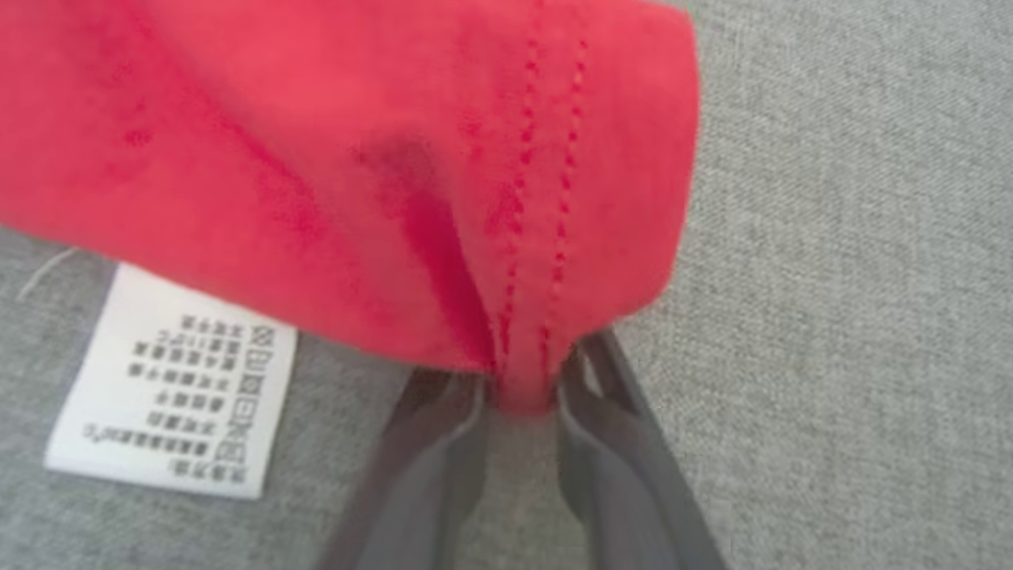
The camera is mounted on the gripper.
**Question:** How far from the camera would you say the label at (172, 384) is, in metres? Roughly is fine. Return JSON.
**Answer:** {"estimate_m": 0.09}

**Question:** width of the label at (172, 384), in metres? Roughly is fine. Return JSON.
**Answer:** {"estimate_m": 0.03}

